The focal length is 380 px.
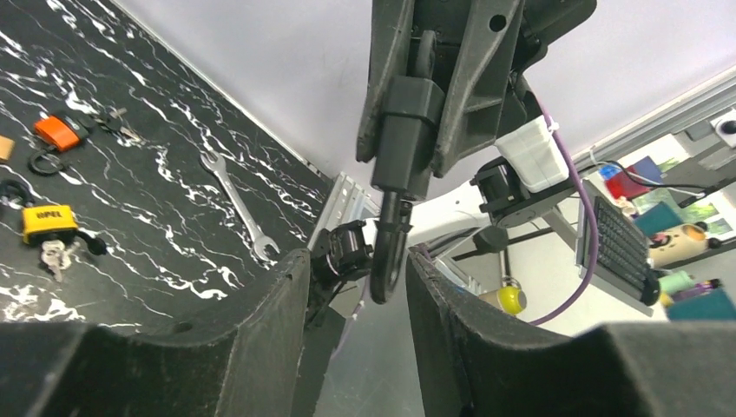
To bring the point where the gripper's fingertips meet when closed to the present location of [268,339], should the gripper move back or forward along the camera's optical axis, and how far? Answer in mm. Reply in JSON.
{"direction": "back", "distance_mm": 66}

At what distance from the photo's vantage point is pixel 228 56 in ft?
2.495

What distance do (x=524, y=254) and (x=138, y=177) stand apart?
125.86 inches

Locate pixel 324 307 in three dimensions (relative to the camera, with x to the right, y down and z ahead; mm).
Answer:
(-65, 170, 665)

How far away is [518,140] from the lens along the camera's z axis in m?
0.403

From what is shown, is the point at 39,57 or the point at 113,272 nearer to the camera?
the point at 113,272

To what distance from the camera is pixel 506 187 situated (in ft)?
1.758

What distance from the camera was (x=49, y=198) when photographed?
0.462 meters

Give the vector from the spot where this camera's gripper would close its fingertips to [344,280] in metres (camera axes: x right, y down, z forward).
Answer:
(-0.027, 0.100, 0.504)

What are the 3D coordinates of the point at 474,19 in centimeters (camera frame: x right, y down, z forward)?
(5.4, -9.2, 17.8)

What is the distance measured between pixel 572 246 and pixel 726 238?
91.48 inches

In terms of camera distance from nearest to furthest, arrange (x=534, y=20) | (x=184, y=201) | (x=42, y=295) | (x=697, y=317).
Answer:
(x=534, y=20) < (x=42, y=295) < (x=184, y=201) < (x=697, y=317)

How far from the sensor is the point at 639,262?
858 millimetres

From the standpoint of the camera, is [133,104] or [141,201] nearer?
[141,201]

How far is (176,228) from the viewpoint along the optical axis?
56.0cm

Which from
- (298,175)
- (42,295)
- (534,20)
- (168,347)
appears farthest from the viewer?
(298,175)

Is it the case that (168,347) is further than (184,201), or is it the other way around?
(184,201)

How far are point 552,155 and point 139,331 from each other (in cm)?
54.5

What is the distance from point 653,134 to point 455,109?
2.339 ft

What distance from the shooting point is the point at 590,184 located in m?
0.731

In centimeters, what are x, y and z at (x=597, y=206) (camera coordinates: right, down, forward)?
(46.2, -1.1, 72.6)

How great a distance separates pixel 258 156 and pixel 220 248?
22.8 cm

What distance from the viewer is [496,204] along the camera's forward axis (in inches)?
21.21

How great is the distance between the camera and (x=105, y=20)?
65.1 cm

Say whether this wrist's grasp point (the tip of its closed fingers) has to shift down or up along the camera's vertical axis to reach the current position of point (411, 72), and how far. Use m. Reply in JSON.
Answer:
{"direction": "up", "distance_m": 0.096}

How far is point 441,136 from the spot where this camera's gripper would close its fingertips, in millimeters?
63

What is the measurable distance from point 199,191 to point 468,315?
2.008ft
